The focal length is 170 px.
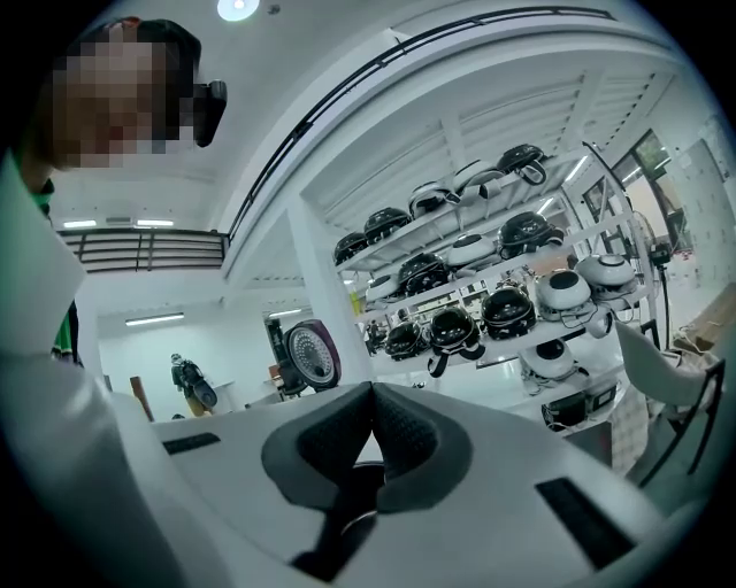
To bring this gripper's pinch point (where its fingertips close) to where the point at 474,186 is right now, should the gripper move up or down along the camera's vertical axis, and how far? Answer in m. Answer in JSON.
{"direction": "up", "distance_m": 0.647}

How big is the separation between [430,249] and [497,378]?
1.234 meters

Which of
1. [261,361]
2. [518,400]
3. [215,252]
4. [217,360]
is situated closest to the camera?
[518,400]

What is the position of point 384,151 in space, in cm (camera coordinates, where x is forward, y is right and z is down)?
(144.6, 12.9, -150.4)

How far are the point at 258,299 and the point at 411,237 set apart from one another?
4.762 m

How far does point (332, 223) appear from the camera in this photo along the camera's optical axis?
8.188ft

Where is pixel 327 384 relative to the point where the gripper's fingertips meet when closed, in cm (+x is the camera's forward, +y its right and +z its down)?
(51.3, -16.4, 27.2)

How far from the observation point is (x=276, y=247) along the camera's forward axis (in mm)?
2127

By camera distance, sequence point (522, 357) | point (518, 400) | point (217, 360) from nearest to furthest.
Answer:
point (518, 400)
point (522, 357)
point (217, 360)

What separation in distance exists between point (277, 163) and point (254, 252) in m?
1.307

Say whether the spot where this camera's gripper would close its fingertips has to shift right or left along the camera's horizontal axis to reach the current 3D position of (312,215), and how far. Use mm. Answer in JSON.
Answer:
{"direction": "left", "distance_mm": 531}

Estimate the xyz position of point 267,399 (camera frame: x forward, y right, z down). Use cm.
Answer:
(363.2, -261.3, 249.5)

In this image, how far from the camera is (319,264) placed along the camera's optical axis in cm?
131.1

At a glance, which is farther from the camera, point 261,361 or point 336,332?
point 261,361

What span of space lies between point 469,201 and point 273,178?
70.59 inches

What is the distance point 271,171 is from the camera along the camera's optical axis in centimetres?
197.6

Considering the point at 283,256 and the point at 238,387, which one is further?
the point at 238,387

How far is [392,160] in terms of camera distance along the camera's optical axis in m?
1.600

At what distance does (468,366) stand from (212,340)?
15.910ft

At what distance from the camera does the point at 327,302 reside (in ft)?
4.172

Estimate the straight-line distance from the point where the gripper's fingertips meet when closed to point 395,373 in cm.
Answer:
118.9

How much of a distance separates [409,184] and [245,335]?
4.794m

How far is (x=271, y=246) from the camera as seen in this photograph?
80.69 inches

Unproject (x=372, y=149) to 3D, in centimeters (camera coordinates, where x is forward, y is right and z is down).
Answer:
(116.1, 0.1, -121.9)

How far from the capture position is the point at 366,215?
2573 mm

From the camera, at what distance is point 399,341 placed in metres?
1.328

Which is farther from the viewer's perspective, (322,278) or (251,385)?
(251,385)
